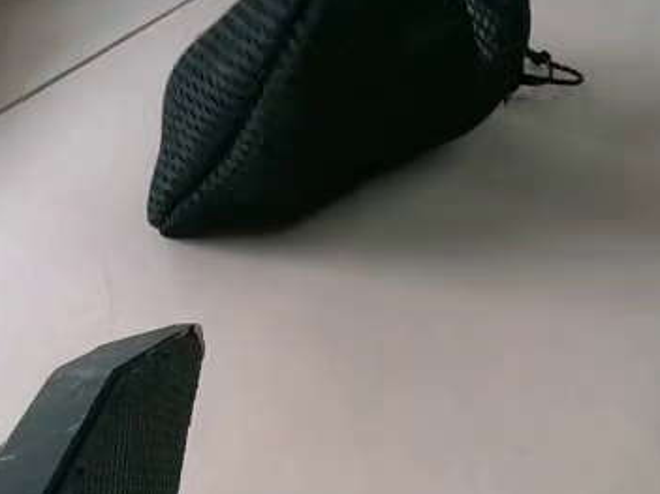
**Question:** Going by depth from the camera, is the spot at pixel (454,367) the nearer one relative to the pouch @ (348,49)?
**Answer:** Yes

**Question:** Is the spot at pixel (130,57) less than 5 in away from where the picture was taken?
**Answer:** No

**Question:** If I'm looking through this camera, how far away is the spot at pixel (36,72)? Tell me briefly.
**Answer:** Close to 10.6 in.

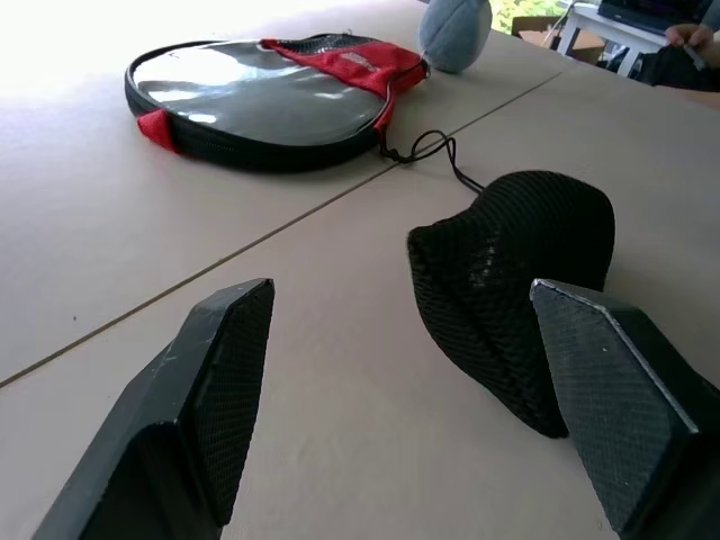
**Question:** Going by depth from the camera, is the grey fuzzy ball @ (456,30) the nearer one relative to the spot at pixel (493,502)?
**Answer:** No

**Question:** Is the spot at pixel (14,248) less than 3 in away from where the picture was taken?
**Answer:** No

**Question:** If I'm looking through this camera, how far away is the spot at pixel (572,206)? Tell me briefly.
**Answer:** Close to 7.6 in.

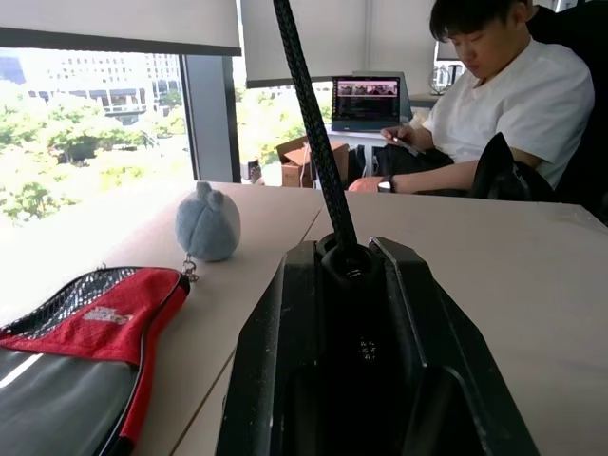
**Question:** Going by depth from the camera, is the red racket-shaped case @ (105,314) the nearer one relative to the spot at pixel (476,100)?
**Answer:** Yes

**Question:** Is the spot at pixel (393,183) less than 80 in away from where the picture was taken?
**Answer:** Yes

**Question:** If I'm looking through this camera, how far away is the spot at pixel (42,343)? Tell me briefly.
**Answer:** Close to 10.0 in.

